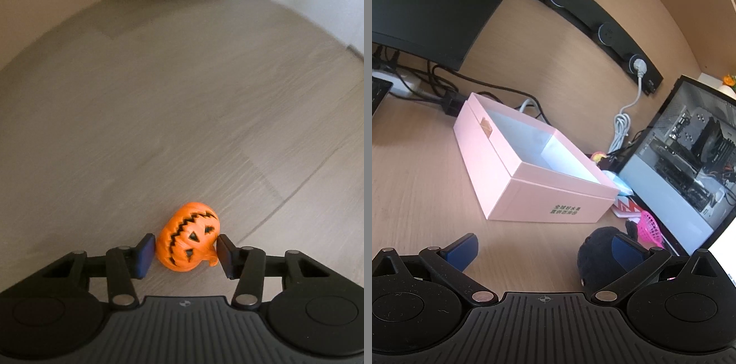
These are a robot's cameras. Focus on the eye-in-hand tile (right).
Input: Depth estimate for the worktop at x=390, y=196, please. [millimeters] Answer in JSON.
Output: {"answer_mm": 134}
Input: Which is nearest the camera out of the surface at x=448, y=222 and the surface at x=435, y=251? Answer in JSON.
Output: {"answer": "surface at x=435, y=251"}
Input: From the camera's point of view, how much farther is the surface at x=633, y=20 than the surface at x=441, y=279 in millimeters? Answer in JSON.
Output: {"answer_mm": 344}
